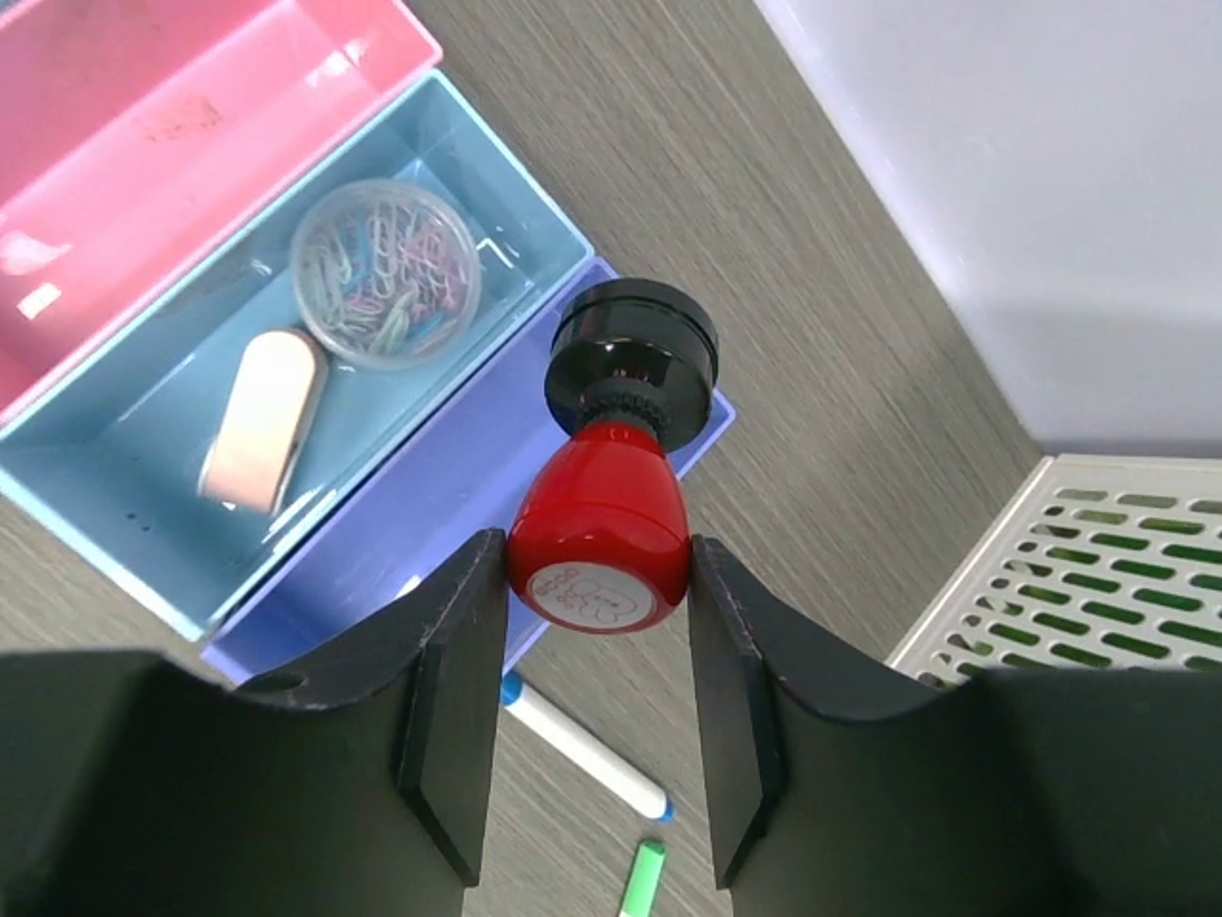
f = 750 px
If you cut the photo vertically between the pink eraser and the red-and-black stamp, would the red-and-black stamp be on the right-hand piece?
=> Yes
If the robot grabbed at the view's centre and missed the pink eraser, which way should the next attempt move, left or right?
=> Left
